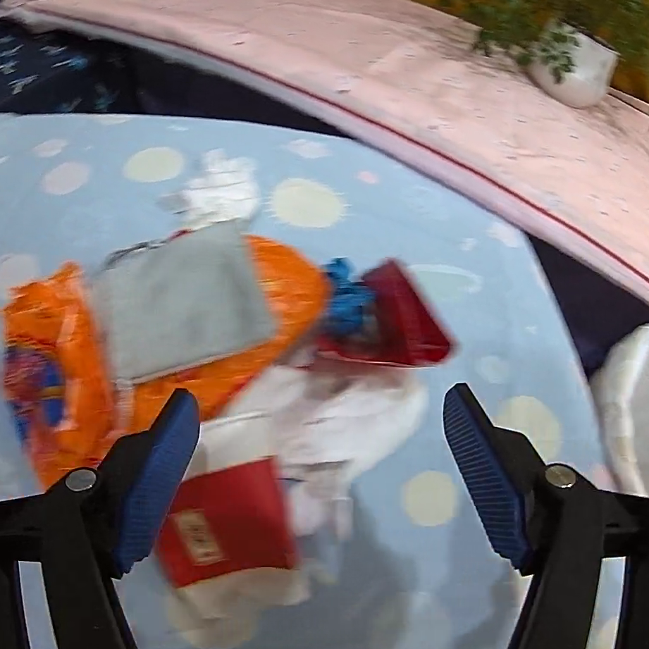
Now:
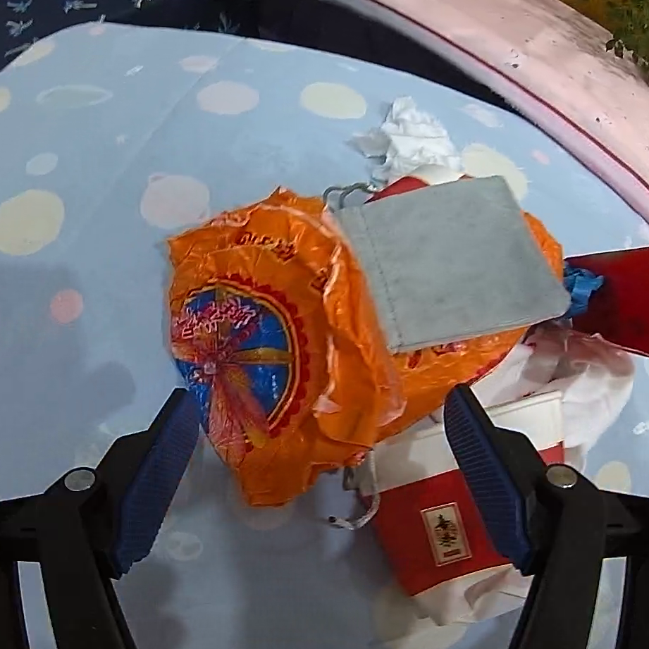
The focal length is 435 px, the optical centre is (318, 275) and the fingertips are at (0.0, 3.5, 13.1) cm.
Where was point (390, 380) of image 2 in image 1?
[112, 404]
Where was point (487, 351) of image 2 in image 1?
[228, 376]
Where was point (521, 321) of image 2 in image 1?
[232, 348]
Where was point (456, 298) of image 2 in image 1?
[177, 334]
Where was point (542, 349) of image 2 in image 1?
[321, 369]
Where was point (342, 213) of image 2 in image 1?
[104, 274]
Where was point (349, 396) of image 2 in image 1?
[86, 419]
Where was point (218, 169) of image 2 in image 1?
[48, 245]
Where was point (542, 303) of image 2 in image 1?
[252, 330]
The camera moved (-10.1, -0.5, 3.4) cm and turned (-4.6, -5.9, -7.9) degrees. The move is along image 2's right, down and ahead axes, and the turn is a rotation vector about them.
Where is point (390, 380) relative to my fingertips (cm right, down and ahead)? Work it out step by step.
Same point in image 1: (112, 404)
Lens distortion: too large to triangulate
Estimated depth ≈ 13.8 cm
Right of the camera = (x − centre x) × depth ÷ focal length = (390 − 318) × 13.8 ÷ 435 = 2.3 cm
Down from the camera = (y − centre y) × depth ÷ focal length = (380 − 275) × 13.8 ÷ 435 = 3.3 cm
Offset = (right, down, depth) − fingertips = (2.3, 3.3, 13.8) − (0.0, 3.5, 13.1) = (2.3, -0.2, 0.7) cm
Between the fingers? maybe
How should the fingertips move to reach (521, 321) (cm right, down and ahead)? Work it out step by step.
Same point in image 1: (232, 348)
Lens distortion: too large to triangulate
Estimated depth ≈ 15.7 cm
Right of the camera ≈ 8.0 cm
Down from the camera ≈ 1.8 cm
Offset = (right, down, depth) − fingertips = (8.0, 1.8, 15.7) − (0.0, 3.5, 13.1) = (8.0, -1.7, 2.6) cm
Between the fingers? no
